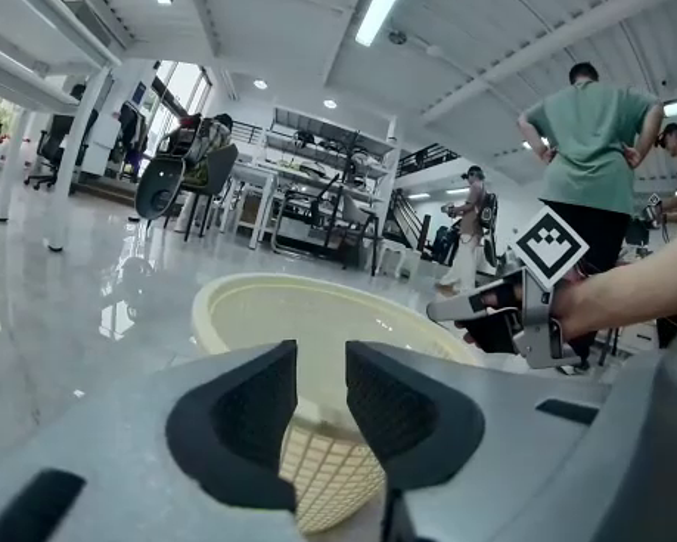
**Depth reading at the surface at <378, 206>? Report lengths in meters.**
3.55m

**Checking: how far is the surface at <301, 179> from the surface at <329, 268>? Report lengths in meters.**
1.47m

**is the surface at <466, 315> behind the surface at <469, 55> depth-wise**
no

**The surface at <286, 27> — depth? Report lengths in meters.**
1.84m

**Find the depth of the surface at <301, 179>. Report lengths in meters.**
2.90m

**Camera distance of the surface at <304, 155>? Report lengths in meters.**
3.08m

